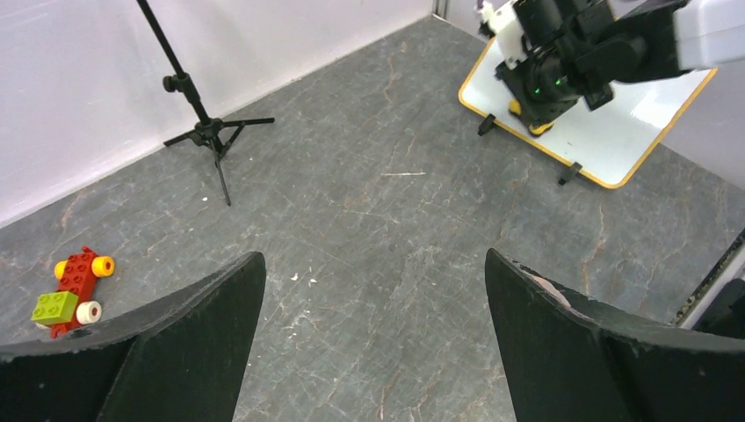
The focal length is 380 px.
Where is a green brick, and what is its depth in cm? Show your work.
Pixel: (55, 305)
Edges: (52, 293), (55, 323)
Apparent span = √((55 - 52)² + (323 - 293)²) = 30 px
True span ≈ 3.5 cm
Depth = focal length × true span / apparent span = 380 × 3.5 / 30 = 44.3 cm
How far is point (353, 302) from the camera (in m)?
0.48
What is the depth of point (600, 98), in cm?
38.0
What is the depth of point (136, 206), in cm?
57.6
